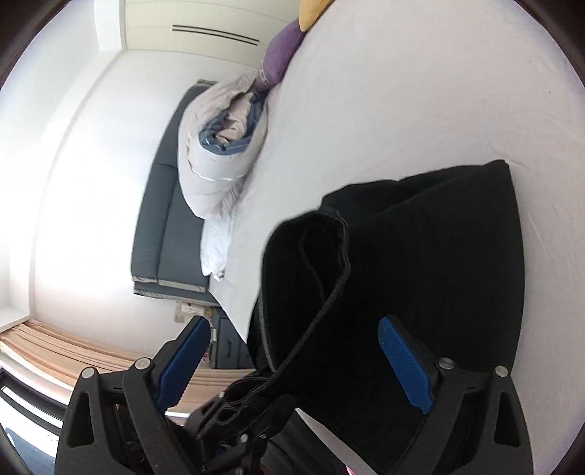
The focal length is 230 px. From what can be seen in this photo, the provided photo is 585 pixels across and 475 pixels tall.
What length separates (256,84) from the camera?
960 millimetres

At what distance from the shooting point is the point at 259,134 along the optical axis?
811 mm

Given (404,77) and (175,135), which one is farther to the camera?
(175,135)

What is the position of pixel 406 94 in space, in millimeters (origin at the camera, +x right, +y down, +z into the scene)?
(117, -163, 167)

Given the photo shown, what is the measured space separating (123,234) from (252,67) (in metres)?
2.245

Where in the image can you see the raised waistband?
[311, 263]

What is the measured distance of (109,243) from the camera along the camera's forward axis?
1.333 metres

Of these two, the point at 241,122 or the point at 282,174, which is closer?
the point at 282,174

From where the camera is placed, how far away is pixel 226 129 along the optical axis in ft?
2.536

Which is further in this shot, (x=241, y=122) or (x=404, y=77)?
(x=241, y=122)

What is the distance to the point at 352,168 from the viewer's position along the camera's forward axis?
262mm

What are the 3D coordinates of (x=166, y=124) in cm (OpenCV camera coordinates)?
(-113.4, -115.3, 153.0)

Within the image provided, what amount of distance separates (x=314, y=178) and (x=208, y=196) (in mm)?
697

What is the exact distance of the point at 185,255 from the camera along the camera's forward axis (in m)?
1.474

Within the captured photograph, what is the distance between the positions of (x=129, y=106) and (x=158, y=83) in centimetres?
39.9

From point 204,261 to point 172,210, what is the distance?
1.651 feet

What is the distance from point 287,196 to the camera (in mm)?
466

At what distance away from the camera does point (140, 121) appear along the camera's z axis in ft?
4.664
